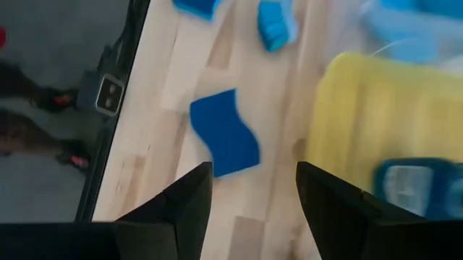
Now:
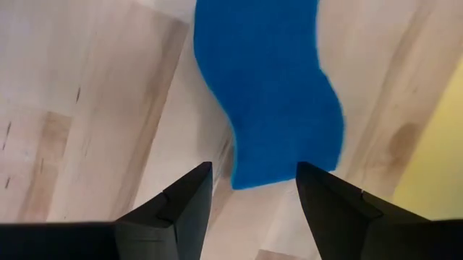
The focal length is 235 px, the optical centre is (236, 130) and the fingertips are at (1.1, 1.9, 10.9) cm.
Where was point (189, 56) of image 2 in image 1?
[190, 127]
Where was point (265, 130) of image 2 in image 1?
[227, 152]
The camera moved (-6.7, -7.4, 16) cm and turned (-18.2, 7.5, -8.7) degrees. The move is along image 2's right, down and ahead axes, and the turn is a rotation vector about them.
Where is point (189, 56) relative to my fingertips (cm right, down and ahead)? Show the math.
Same point in image 1: (190, 127)
Lens distortion: small
Without the rotation = (190, 127) rotated by (18.2, -7.5, 8.7) degrees = (160, 38)
Shift in x = 160 - 189 = -29 px
Pixels from centre = 160 - 236 = -76 px
Depth = (focal length * move right - pixels from centre * move ahead) / shift = (235 * (-6.7) - (-76) * 16) / (-29) = (-1574.5 - (-1216)) / (-29) = -358.5 / (-29) = 12.4 cm
Right of the camera = (x - centre x) * depth / focal length = (189 - 236) * 12.4 / 235 = -2.5 cm
Down from the camera = (y - centre y) * depth / focal length = (56 - 130) * 12.4 / 235 = -3.9 cm
From the fingertips = (right, down, depth) - fingertips = (-2.5, -3.9, 12.4) - (1.1, 1.9, 10.9) = (-3.6, -5.8, 1.5) cm
Would closing now pinch that exact spot? no
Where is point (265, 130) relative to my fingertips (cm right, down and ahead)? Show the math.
Same point in image 1: (227, 152)
Lens distortion: small
Without the rotation = (227, 152) rotated by (18.2, -7.5, 8.7) degrees = (198, 72)
Shift in x = 198 - 265 = -67 px
Pixels from centre = 198 - 236 = -38 px
Depth = (focal length * move right - pixels from centre * move ahead) / shift = (235 * (-6.7) - (-38) * 16) / (-67) = (-1574.5 - (-608)) / (-67) = -966.5 / (-67) = 14.4 cm
Right of the camera = (x - centre x) * depth / focal length = (265 - 236) * 14.4 / 235 = 1.8 cm
Down from the camera = (y - centre y) * depth / focal length = (130 - 130) * 14.4 / 235 = 0.0 cm
From the fingertips = (right, down, depth) - fingertips = (1.8, 0.0, 14.4) - (1.1, 1.9, 10.9) = (0.7, -1.9, 3.5) cm
Would closing now pinch that exact spot? no
